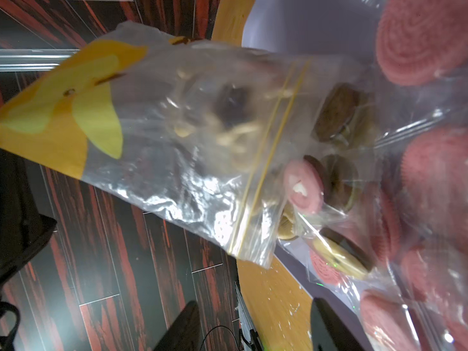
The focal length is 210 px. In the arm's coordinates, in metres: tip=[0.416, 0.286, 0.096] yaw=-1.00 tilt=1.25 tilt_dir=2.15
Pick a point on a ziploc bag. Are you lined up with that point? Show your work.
Ziploc bag: at (177, 125)
Spot straight below the gripper: (364, 276)
Error right in the image ≈ -0.054 m
Error up in the image ≈ 0.066 m
Image right, in the arm's axes = (cos(yaw), sin(yaw)) = (cos(-1.00), sin(-1.00)) = (0.540, -0.841)
Image up, in the arm's axes = (-sin(yaw), cos(yaw)) = (0.841, 0.540)
Move = error right · image right + error up · image up = -0.054 · (0.540, -0.841) + 0.066 · (0.841, 0.540) = (0.026, 0.081) m
Target = tip + move = (0.416, 0.286) + (0.026, 0.081) = (0.442, 0.367) m
Length of the move = √(0.026² + 0.081²) = 0.085 m
Lined up (within 0.02 m)? 0.085 ≥ 0.02, so no
